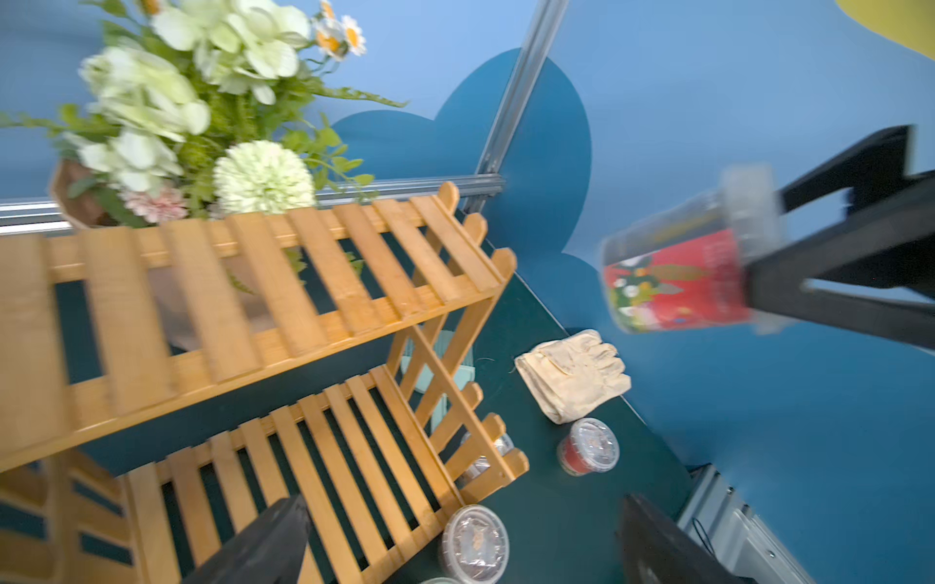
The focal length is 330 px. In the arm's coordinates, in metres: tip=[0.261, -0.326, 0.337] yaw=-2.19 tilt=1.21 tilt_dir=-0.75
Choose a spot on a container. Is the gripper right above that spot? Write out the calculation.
Container: at (679, 273)
Spot straight below the gripper: below the picture
Offset right in the picture ≈ 0.084 m
Offset up in the picture ≈ 0.081 m
Picture right, in the arm's axes = (cos(yaw), sin(yaw)) = (cos(-2.19), sin(-2.19)) = (-0.580, -0.814)
Picture up, in the arm's axes = (-sin(yaw), cos(yaw)) = (0.814, -0.580)
Move = offset right * picture right + offset up * picture up = 0.084 * (-0.580, -0.814) + 0.081 * (0.814, -0.580) = (0.017, -0.115) m
Goal = tip + move = (0.261, -0.326) + (0.017, -0.115) = (0.278, -0.441) m
Length of the move = sqrt(0.017^2 + (-0.115)^2) = 0.116 m
Lined up (within 0.02 m)? 0.116 >= 0.02, so no
